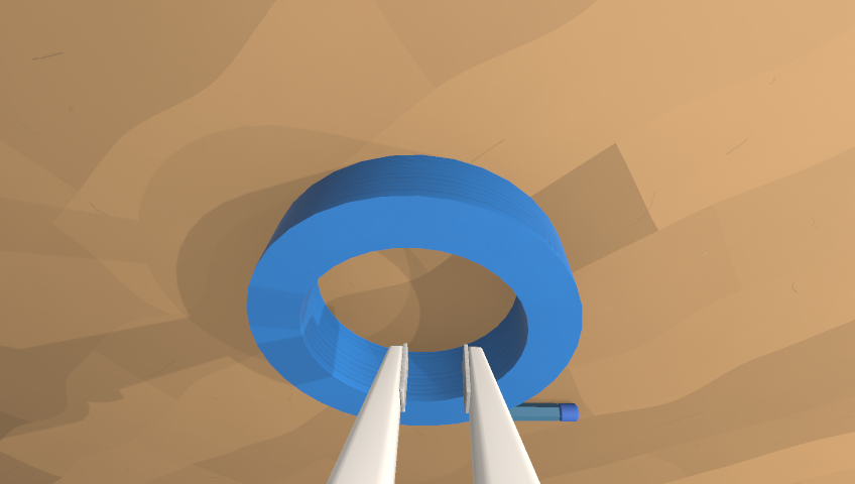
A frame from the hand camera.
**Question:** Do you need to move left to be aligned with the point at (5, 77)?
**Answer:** Yes

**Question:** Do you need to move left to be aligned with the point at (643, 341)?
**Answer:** No

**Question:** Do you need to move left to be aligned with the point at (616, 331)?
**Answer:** No

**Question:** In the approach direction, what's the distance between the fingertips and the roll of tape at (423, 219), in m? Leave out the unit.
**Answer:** 0.010

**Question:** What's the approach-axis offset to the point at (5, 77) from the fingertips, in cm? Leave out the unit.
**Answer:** 3.5

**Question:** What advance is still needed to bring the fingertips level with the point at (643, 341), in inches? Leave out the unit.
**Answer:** 1.3

